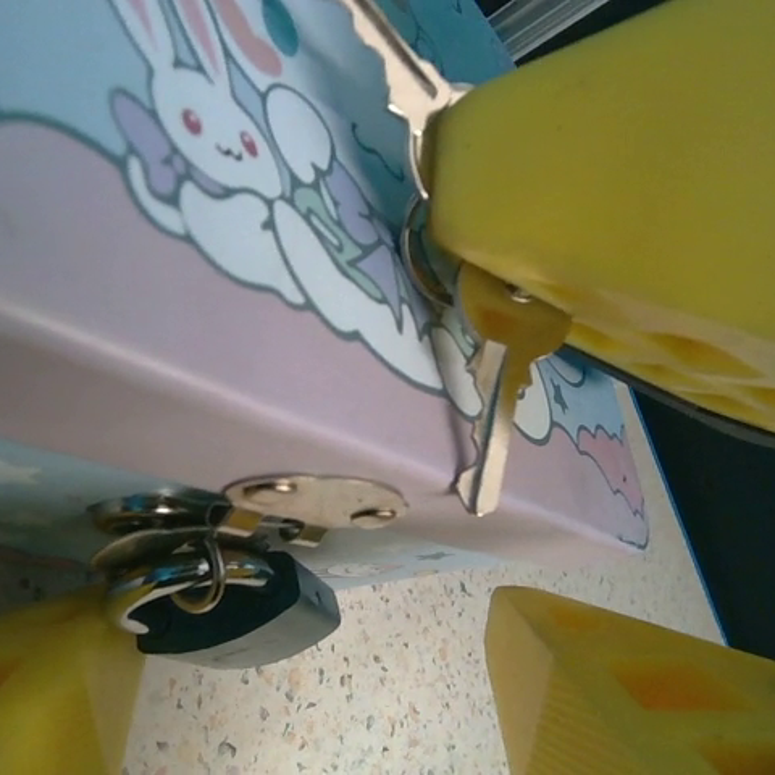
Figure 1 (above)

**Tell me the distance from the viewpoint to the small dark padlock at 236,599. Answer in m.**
0.075

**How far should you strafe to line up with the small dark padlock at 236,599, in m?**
left 0.009

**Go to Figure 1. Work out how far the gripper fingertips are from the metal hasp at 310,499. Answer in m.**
0.040

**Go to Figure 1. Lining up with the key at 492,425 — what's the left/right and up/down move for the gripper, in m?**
right 0.018, up 0.040

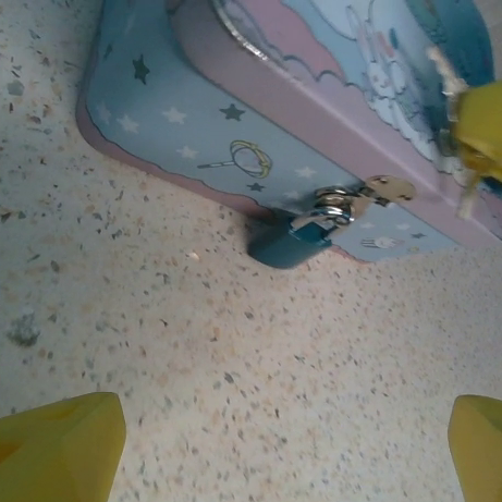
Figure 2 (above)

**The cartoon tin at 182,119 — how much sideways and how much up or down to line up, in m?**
left 0.030, up 0.054

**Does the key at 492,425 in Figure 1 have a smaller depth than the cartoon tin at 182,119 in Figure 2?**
Yes

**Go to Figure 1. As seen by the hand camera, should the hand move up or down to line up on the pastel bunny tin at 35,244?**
up

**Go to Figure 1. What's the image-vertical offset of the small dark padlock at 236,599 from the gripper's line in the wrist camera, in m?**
up 0.016

